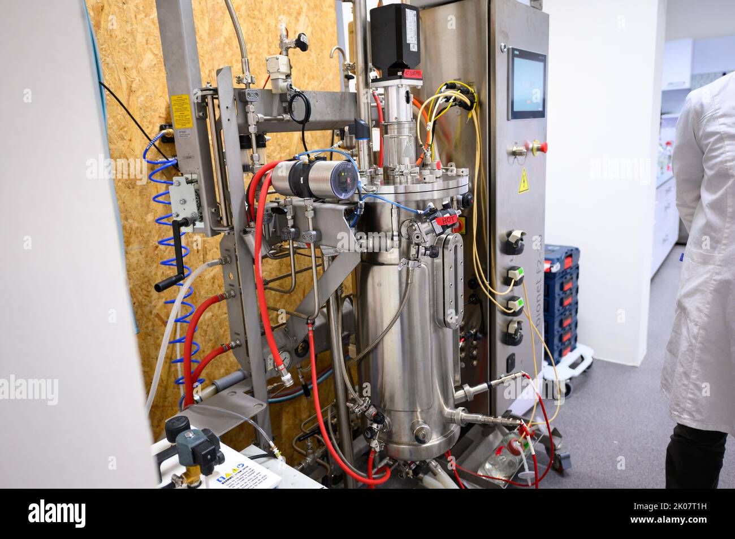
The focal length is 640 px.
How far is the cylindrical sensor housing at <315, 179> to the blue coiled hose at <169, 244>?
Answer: 67 cm.
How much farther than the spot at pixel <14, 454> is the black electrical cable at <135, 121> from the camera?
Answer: 112 cm.
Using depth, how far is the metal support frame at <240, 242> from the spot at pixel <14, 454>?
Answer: 96 cm.
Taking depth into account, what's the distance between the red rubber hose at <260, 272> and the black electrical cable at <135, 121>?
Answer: 67 cm.
